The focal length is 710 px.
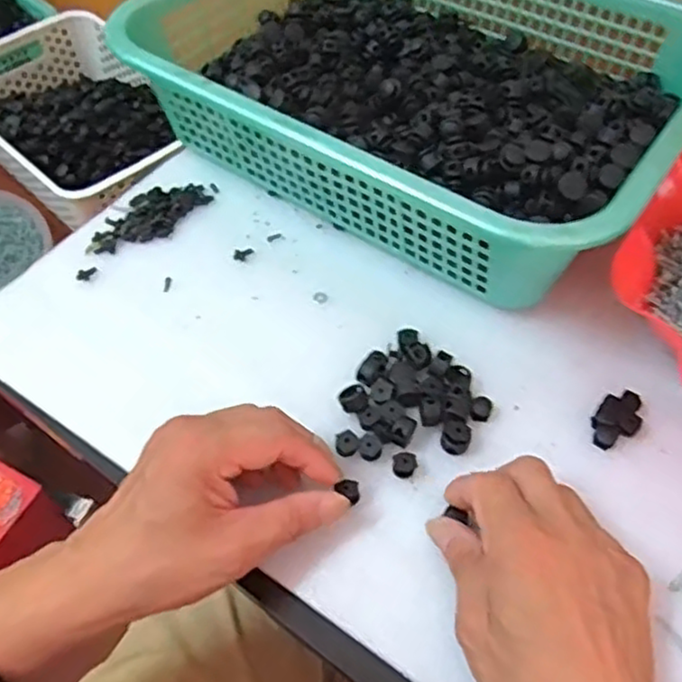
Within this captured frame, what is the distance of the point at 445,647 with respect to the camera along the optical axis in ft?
1.164

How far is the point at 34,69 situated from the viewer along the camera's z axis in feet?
3.067

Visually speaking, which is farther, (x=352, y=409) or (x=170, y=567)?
(x=352, y=409)

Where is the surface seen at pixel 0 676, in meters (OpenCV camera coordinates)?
(-0.151, 0.148, 0.326)

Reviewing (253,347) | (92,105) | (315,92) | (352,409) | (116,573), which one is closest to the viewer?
(116,573)

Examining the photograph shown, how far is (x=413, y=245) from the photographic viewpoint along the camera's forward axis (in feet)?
1.516

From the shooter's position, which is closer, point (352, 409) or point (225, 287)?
point (352, 409)

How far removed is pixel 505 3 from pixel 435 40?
0.077 m

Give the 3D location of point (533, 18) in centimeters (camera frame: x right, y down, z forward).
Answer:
(16.4, -27.4, 58.9)

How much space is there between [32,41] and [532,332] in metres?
0.792

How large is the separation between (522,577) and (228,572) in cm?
13.6

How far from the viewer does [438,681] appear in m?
0.346

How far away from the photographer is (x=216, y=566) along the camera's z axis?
33.9cm

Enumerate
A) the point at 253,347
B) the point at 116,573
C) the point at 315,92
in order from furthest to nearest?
the point at 315,92, the point at 253,347, the point at 116,573

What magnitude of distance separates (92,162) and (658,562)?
0.705 m

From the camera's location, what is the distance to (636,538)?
0.378m

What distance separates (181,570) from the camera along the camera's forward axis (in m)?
0.335

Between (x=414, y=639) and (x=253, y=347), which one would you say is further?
(x=253, y=347)

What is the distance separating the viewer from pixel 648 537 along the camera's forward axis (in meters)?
0.377

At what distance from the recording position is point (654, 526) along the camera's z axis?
0.381 m

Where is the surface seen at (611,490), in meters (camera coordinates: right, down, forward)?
(0.150, 0.083, 0.395)

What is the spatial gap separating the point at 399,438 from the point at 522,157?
19.4cm

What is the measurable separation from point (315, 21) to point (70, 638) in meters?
0.503
